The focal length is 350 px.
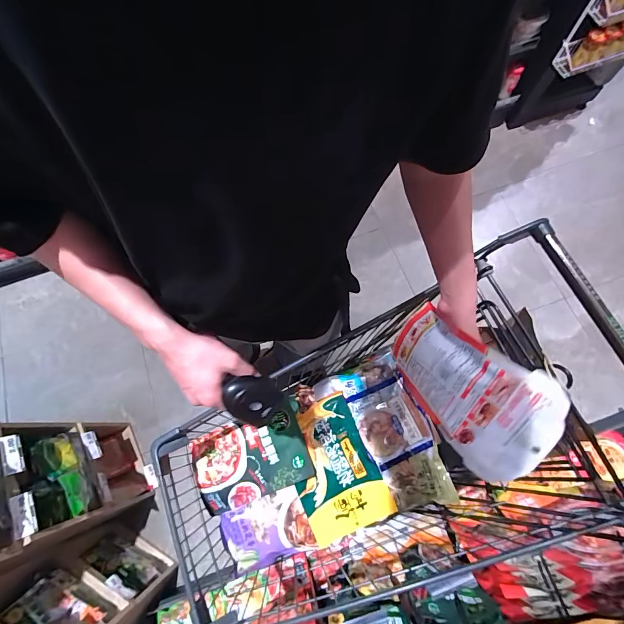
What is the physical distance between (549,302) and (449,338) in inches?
48.51

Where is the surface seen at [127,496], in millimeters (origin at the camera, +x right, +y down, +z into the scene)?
(-652, 652, 1222)

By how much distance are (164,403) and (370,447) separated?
91.5 cm

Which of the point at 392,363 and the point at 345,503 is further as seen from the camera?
the point at 392,363

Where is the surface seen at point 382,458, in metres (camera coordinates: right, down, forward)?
(0.165, 0.345, 0.810)

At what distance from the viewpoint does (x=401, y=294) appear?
153.6 cm

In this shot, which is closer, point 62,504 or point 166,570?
point 62,504

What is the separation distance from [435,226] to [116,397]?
141.7 cm

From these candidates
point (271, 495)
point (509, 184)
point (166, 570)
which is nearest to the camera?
point (271, 495)

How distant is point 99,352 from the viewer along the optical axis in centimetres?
147.3

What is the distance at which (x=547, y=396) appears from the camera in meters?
0.43

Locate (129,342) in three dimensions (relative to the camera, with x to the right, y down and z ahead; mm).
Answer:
(-797, 134, 1509)

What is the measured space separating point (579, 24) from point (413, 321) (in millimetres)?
1590

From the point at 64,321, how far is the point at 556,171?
2.38 meters

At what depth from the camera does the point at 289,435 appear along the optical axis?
31.45 inches

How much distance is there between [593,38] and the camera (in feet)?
4.35

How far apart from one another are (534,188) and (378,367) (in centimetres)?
140.6

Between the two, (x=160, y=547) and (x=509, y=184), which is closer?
(x=160, y=547)

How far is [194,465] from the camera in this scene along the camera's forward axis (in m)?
0.78

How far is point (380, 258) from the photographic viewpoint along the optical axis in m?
1.62

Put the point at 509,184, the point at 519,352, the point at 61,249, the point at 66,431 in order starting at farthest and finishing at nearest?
the point at 509,184, the point at 66,431, the point at 519,352, the point at 61,249

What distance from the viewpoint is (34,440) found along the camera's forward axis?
92.8 centimetres

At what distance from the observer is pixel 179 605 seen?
107.2cm
